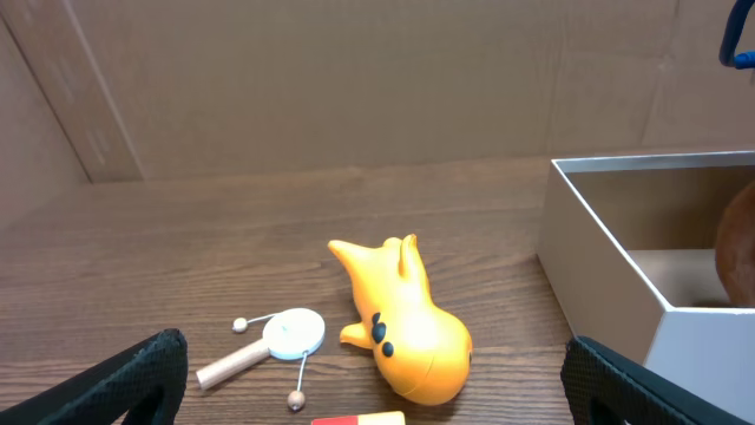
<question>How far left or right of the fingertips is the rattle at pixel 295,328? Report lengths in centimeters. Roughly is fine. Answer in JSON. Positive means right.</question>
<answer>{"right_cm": -7}</answer>
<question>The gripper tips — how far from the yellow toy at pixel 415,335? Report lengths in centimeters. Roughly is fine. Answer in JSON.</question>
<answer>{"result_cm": 15}</answer>
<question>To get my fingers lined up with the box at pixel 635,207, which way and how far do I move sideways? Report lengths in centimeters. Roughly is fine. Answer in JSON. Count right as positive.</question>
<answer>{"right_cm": 23}</answer>
